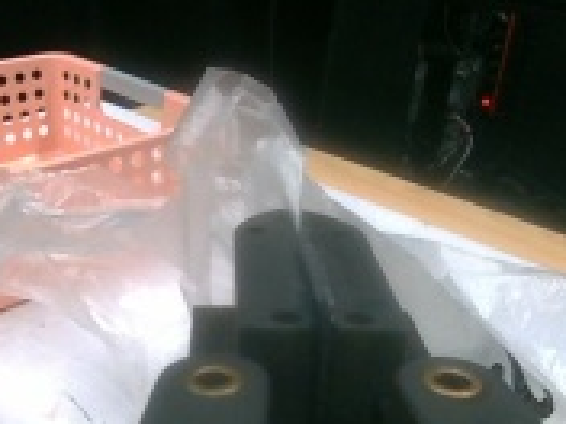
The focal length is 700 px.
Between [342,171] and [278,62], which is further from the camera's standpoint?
[278,62]

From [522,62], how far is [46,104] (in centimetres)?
162.3

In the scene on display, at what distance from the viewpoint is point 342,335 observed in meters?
0.079

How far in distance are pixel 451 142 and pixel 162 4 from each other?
0.904 metres

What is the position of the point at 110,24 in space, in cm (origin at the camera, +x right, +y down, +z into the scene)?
(-34.8, -37.8, 140.7)

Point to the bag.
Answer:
(239, 155)

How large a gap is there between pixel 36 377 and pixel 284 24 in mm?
1281

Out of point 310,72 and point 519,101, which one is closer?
point 310,72

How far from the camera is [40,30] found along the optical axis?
1269 millimetres

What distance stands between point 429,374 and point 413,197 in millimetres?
512

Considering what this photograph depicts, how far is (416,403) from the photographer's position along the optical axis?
69 mm

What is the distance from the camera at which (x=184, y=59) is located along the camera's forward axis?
147.2 centimetres

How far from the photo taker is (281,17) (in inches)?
59.12

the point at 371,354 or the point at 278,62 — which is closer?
the point at 371,354

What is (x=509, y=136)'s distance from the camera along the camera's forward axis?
1977mm

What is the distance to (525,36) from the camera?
6.288 feet

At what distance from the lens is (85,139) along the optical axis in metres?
0.555

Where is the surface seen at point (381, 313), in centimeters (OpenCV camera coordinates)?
(1.1, 1.2, 8.3)
